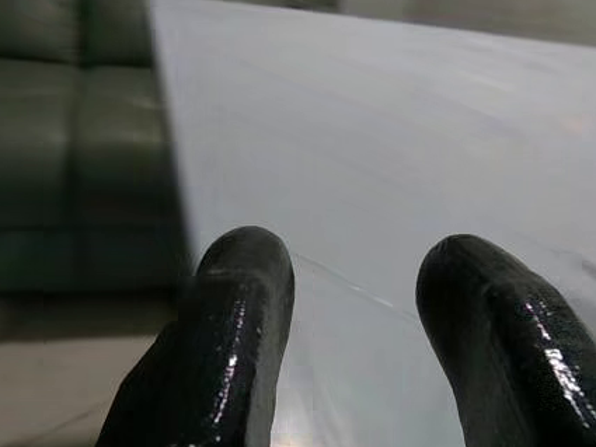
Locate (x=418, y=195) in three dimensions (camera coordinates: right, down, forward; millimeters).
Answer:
(76, -17, 354)

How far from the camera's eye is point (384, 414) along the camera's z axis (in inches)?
7.74

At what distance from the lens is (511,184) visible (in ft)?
1.296

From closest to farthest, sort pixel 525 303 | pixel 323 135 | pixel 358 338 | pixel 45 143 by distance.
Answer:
pixel 525 303
pixel 358 338
pixel 323 135
pixel 45 143

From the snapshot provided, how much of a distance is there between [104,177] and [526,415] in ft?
3.208

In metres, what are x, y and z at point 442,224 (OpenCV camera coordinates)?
(0.083, 0.001, 0.325)

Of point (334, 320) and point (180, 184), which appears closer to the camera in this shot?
point (334, 320)

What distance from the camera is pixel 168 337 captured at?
70 mm

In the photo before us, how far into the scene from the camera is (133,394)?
0.207ft

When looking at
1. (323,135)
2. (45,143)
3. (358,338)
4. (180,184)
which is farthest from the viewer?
(45,143)

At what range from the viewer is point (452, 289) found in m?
0.090

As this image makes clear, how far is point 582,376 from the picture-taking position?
0.062 meters

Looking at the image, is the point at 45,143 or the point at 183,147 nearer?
the point at 183,147

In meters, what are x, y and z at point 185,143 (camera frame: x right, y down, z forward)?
(-0.071, -0.051, 0.364)

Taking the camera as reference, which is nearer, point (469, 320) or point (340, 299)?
point (469, 320)

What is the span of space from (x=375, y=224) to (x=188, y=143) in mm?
134

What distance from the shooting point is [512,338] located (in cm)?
6.9

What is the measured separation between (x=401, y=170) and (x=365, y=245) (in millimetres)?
109

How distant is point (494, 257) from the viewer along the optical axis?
0.288ft

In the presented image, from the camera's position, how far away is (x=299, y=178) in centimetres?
34.7

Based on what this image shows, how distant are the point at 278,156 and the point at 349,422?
0.213 metres

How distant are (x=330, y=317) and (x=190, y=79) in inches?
12.10
